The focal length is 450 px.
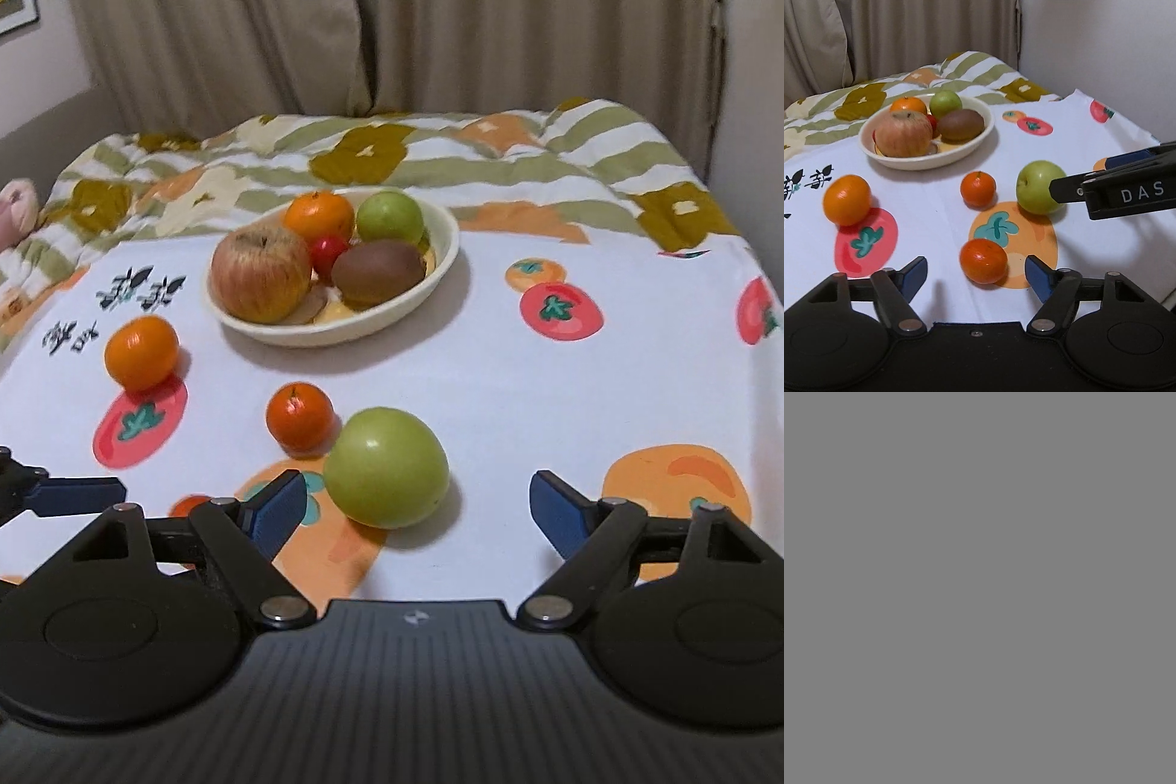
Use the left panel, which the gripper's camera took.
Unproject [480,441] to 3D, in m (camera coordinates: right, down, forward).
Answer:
(0.048, 0.027, 0.238)

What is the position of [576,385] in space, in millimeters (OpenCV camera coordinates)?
(109, -4, 251)

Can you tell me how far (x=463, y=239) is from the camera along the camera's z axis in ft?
1.199

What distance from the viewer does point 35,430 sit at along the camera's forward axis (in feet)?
0.948

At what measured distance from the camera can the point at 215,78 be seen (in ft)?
3.900

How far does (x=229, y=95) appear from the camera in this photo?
1234 millimetres

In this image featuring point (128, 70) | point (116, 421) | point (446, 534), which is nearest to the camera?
point (446, 534)

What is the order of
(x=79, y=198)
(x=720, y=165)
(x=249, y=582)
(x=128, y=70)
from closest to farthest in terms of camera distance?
(x=249, y=582) → (x=720, y=165) → (x=79, y=198) → (x=128, y=70)

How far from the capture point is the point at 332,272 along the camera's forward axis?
1.010 feet

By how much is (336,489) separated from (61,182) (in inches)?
58.90

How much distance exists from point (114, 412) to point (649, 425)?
1.176 feet

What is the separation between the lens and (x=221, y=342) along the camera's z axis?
32.1 cm

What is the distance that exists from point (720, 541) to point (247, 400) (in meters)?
0.264

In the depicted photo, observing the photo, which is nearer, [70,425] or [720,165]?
[70,425]

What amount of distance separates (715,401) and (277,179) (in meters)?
0.973

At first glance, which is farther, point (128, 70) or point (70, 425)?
point (128, 70)

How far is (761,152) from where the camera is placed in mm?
682

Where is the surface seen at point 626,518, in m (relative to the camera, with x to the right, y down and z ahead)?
(0.050, 0.028, 0.085)

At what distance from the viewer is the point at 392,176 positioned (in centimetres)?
83.3

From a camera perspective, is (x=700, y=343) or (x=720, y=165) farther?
(x=720, y=165)

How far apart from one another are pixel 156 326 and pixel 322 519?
0.182 meters

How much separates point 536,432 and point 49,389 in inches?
15.77

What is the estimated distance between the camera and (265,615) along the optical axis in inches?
2.25
